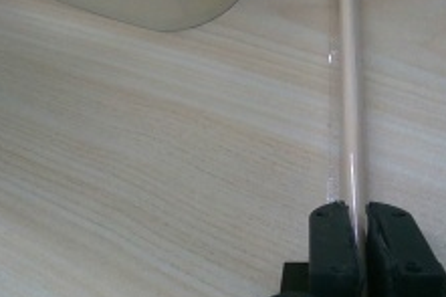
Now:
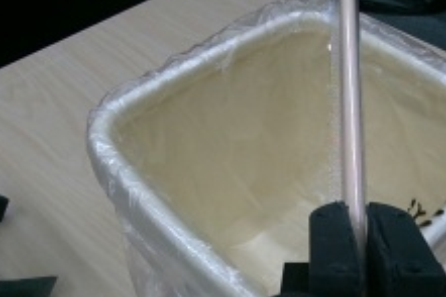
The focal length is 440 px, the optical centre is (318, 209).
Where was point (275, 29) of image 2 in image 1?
out of view
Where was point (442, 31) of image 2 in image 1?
out of view
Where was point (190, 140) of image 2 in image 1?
out of view
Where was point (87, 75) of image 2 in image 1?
out of view
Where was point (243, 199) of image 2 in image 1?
out of view
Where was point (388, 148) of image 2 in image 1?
out of view
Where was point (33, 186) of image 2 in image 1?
out of view
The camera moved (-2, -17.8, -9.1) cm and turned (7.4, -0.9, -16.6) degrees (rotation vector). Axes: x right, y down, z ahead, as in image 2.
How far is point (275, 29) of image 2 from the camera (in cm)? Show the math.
Match in image 1: out of view, so can't triangulate
Estimated depth: about 25.5 cm
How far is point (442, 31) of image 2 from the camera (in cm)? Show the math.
Match in image 1: out of view, so can't triangulate
Estimated depth: about 163.2 cm
